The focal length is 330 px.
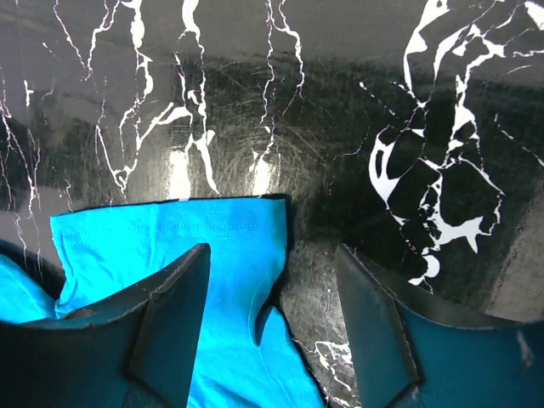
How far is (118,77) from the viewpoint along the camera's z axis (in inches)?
7.12

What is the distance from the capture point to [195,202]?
0.586ft

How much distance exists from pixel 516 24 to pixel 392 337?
0.110 metres

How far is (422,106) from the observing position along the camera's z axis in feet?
0.415

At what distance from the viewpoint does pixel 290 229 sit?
162mm

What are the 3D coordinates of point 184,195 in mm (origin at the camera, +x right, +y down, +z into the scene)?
(-50, -7, 182)

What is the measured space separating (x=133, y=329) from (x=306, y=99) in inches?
4.39

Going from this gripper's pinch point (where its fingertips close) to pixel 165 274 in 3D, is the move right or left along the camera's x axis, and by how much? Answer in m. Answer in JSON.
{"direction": "left", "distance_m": 0.033}

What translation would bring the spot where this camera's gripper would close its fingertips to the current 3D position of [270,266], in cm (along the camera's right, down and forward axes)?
(-0.1, 0.9, 1.4)

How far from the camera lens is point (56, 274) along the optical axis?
0.249 metres

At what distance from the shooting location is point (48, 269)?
0.826 ft

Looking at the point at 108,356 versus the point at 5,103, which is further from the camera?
the point at 5,103

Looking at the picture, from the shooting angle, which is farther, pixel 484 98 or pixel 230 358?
pixel 230 358

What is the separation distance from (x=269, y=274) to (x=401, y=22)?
120mm

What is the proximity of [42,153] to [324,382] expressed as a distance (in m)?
0.229

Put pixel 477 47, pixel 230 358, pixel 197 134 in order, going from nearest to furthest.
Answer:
pixel 477 47 < pixel 197 134 < pixel 230 358

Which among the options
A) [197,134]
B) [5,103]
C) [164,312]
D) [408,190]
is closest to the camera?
[164,312]

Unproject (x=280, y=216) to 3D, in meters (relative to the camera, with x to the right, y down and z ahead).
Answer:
(0.003, 0.004, 0.159)

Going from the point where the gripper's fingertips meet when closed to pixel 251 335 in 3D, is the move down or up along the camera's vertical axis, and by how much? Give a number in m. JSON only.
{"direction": "down", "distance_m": 0.044}

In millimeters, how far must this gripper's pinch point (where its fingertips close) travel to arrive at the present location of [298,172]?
38

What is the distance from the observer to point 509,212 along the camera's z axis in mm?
124

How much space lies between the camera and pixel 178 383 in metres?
0.103

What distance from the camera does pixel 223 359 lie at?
0.648 ft

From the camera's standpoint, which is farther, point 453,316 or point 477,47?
point 477,47

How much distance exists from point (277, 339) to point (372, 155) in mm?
108

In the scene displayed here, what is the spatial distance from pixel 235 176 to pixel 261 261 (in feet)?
0.144

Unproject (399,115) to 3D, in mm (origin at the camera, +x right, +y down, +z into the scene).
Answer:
(49, -36, 131)
